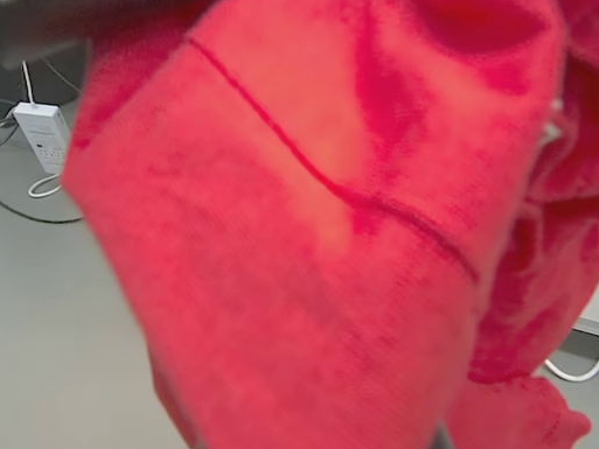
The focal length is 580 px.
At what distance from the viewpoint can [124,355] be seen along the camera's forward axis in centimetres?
86.2

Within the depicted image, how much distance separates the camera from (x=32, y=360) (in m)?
0.875

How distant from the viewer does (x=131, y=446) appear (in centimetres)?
71.7

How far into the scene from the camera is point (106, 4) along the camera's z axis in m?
0.073

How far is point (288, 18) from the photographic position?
0.238 ft

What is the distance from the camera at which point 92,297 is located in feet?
3.252

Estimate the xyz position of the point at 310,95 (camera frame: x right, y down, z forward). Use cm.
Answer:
(0.1, -1.6, 6.9)

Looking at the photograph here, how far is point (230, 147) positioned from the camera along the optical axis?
0.068 m

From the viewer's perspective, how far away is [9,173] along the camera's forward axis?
1.491 meters

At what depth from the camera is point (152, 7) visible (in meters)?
0.074
